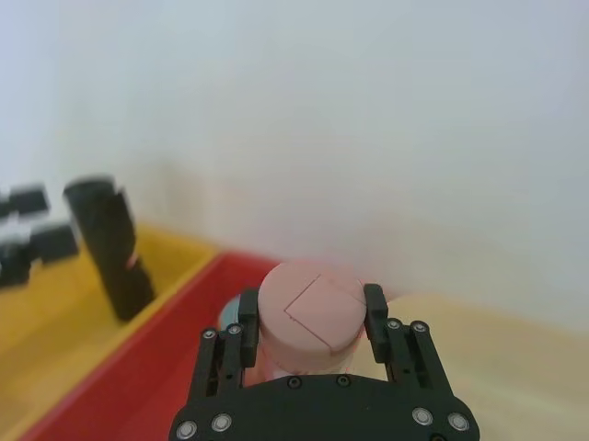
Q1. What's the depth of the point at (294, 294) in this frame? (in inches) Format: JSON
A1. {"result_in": 6.4}

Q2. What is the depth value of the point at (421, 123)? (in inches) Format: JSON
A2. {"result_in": 10.4}

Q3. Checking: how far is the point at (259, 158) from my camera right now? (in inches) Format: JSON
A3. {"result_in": 13.5}

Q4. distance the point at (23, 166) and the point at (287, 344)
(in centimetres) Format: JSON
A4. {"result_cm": 57.5}

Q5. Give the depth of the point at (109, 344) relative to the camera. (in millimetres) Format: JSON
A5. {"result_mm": 297}

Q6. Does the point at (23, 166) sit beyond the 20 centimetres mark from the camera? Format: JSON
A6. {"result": true}

